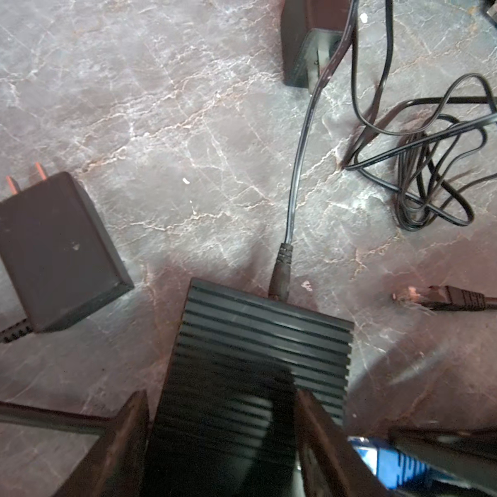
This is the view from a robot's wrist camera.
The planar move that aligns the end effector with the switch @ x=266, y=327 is 0.7 in to the right and 0.7 in up.
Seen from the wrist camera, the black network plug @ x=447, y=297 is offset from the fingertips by 4.4 in to the right.
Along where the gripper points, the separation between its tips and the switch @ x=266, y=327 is 0.7 in.
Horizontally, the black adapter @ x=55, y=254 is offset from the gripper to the left.
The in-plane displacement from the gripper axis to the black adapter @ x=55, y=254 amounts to 2.4 in to the left and 1.5 in up.
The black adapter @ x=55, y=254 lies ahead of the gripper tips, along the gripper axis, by 1.2 in.
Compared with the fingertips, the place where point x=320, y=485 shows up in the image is lower.
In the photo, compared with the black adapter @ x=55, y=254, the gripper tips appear lower.
